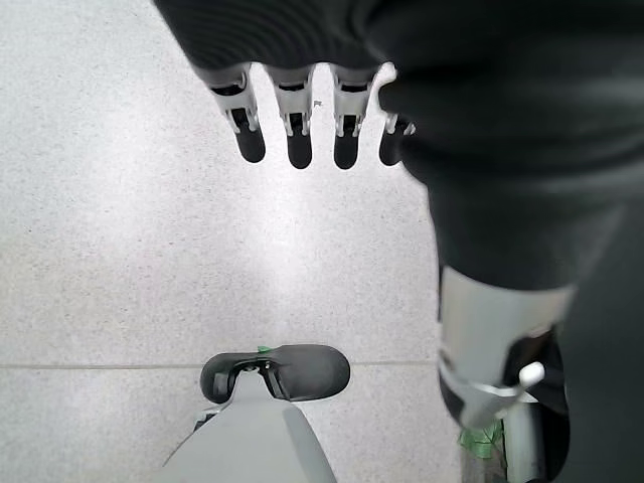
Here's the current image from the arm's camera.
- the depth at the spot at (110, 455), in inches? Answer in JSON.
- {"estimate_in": 16.3}
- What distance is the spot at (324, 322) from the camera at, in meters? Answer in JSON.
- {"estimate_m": 0.490}
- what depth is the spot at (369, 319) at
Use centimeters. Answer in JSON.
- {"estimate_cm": 50.1}
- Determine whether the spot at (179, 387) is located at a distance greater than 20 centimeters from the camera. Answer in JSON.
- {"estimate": true}
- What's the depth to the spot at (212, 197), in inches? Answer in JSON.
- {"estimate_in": 20.0}
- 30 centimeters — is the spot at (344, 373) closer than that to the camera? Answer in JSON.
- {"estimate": false}
